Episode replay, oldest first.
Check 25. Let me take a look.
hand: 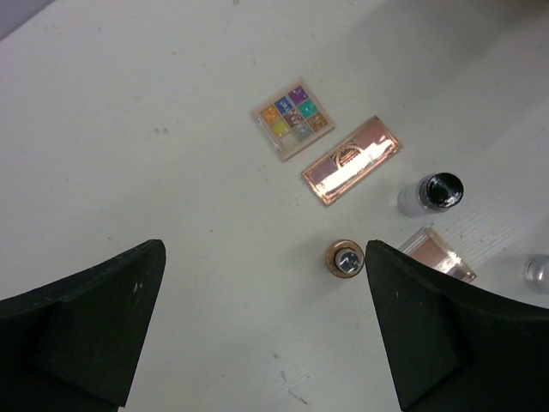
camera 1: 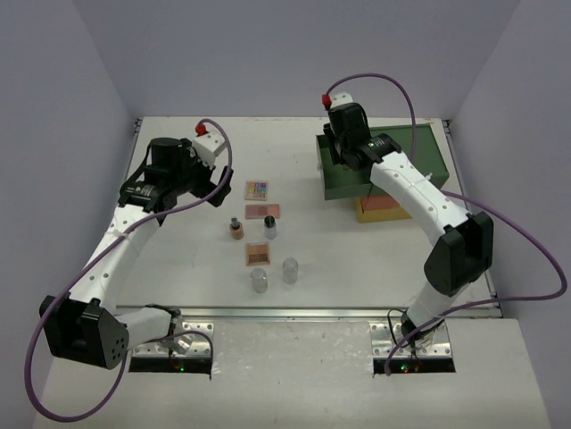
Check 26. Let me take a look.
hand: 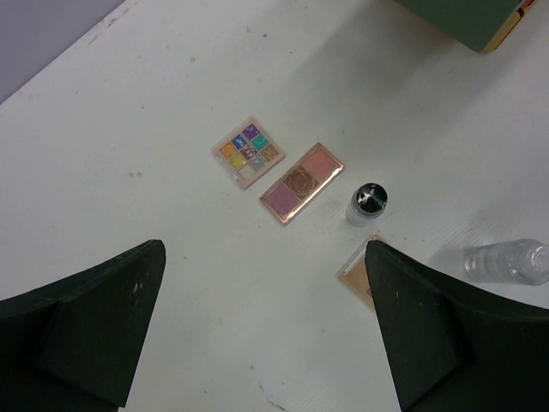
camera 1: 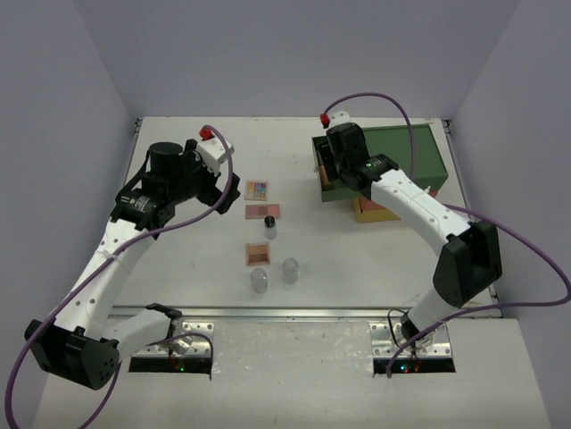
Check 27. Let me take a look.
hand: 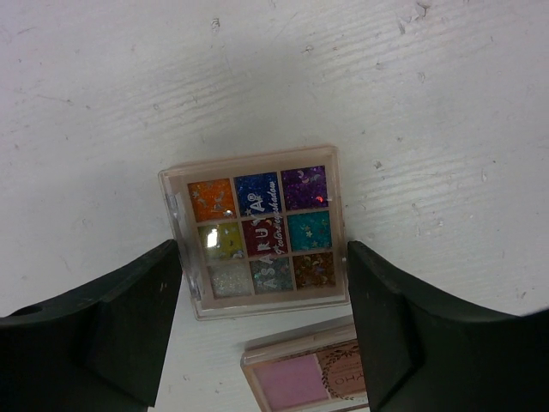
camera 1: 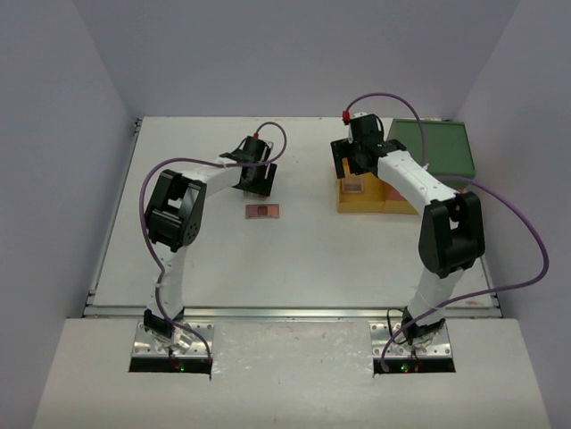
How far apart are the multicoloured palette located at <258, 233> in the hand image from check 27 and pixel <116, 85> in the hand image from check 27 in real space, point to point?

8.0 cm

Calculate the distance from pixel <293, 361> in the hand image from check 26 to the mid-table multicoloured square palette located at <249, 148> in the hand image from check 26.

26.5 cm

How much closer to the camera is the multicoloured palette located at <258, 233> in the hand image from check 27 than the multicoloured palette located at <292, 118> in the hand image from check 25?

23.4 cm

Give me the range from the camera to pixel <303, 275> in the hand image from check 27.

15.0 cm

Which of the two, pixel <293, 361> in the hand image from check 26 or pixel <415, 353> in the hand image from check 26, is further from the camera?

pixel <293, 361> in the hand image from check 26

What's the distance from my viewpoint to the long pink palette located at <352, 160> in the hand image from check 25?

36.6 cm

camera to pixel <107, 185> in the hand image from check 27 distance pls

14.0 cm

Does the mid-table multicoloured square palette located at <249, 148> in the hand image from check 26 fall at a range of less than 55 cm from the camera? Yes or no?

yes

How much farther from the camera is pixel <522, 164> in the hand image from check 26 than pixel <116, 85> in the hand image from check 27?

27.0 cm

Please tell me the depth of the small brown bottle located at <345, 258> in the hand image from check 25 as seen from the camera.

27.9 cm

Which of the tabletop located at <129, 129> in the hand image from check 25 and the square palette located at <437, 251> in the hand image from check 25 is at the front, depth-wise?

the square palette

